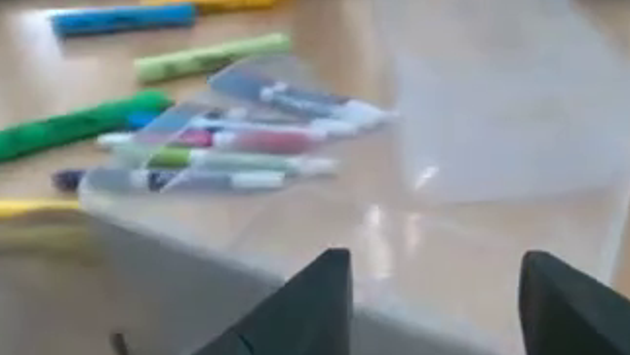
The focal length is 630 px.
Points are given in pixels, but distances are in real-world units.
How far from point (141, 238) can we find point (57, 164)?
10.31 inches

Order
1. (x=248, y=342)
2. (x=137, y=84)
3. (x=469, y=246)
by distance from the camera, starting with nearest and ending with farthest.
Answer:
(x=248, y=342) → (x=469, y=246) → (x=137, y=84)

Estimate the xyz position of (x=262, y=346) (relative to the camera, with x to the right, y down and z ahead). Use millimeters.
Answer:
(-6, 19, 73)

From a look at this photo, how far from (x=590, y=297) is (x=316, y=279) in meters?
0.038

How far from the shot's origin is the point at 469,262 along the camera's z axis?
0.326 m

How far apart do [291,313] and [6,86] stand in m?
0.582

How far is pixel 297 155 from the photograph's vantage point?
1.387 ft

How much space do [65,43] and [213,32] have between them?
0.505ft

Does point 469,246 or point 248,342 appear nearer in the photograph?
point 248,342

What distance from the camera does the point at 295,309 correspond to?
83 mm

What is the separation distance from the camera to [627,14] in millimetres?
592

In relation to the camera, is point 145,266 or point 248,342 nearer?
point 248,342

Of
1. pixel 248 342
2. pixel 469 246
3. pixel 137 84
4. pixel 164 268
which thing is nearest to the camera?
pixel 248 342

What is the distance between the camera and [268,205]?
38.1 centimetres

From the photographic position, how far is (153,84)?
1.815 ft

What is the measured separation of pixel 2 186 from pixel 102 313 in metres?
0.173

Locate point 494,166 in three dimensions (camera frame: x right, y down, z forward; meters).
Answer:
(0.115, -0.007, 0.394)

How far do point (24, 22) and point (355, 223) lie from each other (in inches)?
21.20

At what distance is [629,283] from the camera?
304 mm

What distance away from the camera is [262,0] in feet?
2.156

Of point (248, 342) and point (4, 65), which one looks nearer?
point (248, 342)

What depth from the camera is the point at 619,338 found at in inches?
2.76

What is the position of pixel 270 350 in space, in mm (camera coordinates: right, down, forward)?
(-5, 20, 72)
